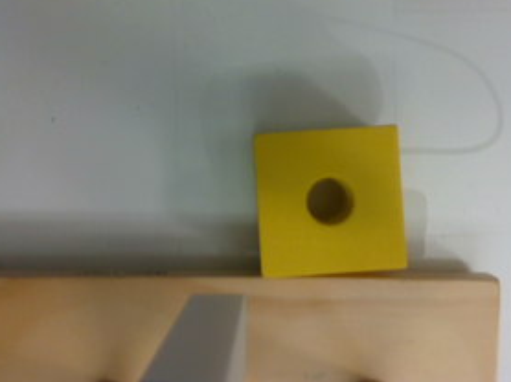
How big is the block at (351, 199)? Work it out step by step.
Actual size ~ 5.0 cm
Opposite edges: (257, 206), (402, 196)
Size in pixels = sqrt((402 - 257)**2 + (206 - 196)**2) = 145 px
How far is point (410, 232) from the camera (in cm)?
22.5
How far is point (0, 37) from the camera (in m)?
0.22
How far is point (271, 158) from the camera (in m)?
0.19
